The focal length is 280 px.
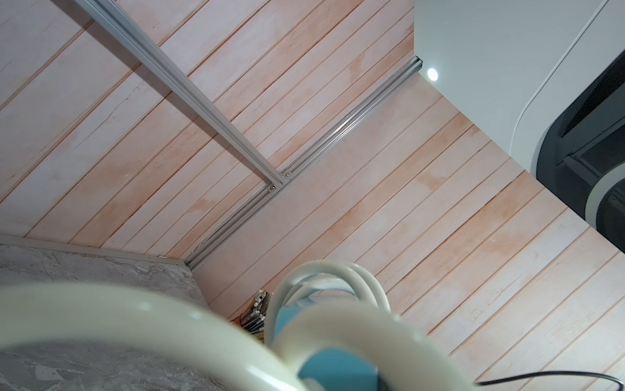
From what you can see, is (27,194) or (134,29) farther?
(27,194)

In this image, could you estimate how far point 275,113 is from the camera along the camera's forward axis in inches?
27.97

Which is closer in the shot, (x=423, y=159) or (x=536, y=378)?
(x=536, y=378)

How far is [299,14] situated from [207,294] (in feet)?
2.478

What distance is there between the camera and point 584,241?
0.648m

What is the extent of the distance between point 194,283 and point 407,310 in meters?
0.603

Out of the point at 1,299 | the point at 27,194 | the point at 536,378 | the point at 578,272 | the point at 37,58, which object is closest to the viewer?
the point at 1,299

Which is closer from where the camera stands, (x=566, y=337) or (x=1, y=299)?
(x=1, y=299)

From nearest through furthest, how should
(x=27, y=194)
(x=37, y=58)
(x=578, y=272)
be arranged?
(x=37, y=58), (x=27, y=194), (x=578, y=272)

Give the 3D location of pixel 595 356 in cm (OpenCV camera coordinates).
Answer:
(64.6, 34.4, 57.3)

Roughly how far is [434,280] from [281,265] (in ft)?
1.451

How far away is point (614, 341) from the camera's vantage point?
57.0cm

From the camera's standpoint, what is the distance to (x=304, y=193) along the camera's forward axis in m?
0.884

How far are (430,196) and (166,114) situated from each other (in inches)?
26.56

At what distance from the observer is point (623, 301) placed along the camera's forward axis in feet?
1.925

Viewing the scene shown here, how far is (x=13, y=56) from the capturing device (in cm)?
37.0

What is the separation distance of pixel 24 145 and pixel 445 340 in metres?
0.901

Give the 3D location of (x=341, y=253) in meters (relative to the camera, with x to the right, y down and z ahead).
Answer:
(0.088, 0.164, 0.812)

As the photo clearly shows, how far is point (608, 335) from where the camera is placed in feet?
1.892

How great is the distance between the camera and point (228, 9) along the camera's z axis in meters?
0.492

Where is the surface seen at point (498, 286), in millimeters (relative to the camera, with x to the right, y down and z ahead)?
(484, 221, 678)

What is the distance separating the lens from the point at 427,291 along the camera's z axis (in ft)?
2.373

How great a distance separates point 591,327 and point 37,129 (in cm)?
112.6
